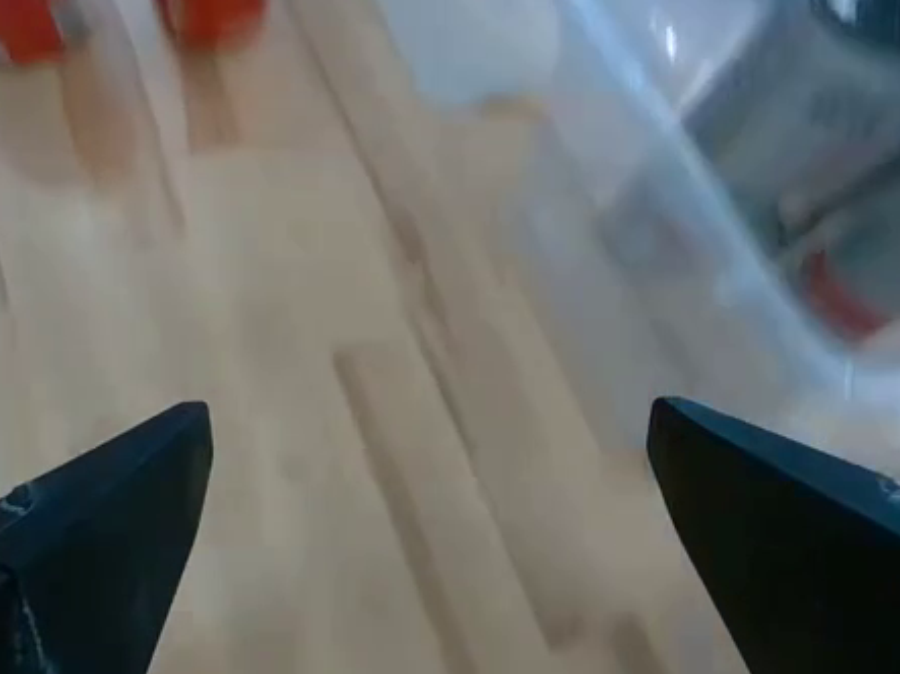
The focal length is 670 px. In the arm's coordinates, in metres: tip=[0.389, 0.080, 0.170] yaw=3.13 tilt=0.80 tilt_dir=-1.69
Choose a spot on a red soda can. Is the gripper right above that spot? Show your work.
Red soda can: at (7, 3)
Spot straight below the gripper: (354, 555)
Offset right in the picture ≈ -0.189 m
Offset up in the picture ≈ 0.262 m
Picture right, in the arm's axes = (cos(yaw), sin(yaw)) = (cos(3.13), sin(3.13)) = (-1.000, 0.012)
Picture up, in the arm's axes = (-sin(yaw), cos(yaw)) = (-0.012, -1.000)
Move = offset right * picture right + offset up * picture up = -0.189 * (-1.000, 0.012) + 0.262 * (-0.012, -1.000) = (0.186, -0.264) m
New position = tip + move = (0.389, 0.080) + (0.186, -0.264) = (0.575, -0.184) m
Distance to move = sqrt(0.186^2 + (-0.264)^2) = 0.323 m
Lined up (within 0.02 m)? 0.323 >= 0.02, so no
